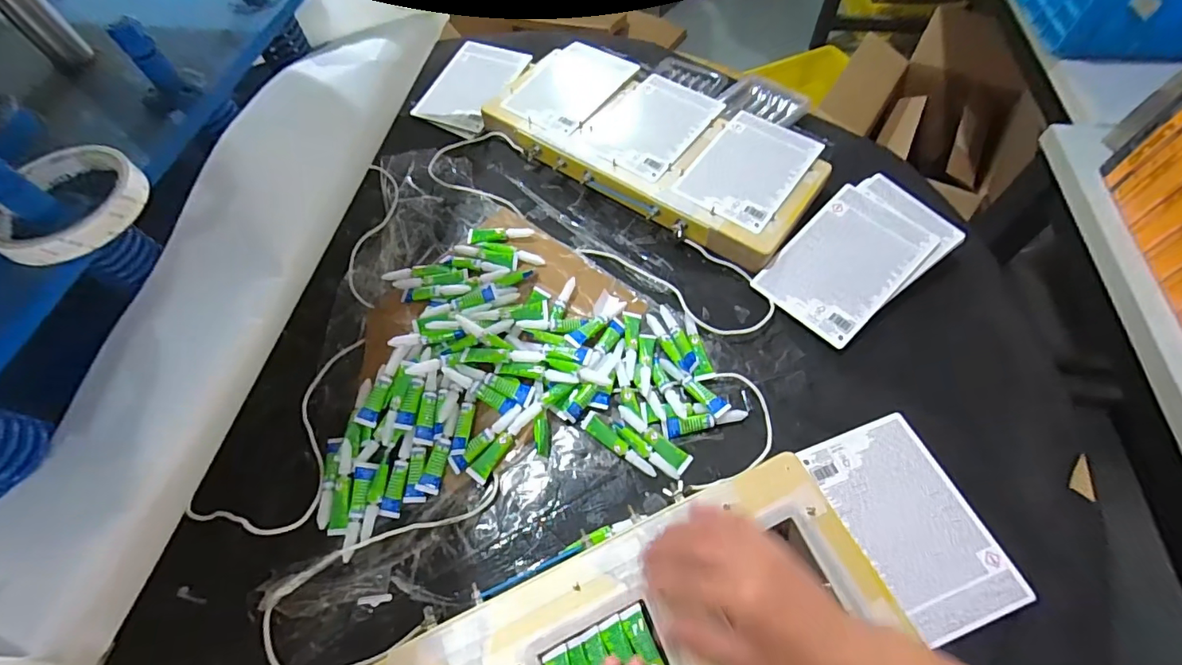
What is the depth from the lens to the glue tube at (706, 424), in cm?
47.6
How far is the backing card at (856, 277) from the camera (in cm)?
54.0
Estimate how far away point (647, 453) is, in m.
0.457
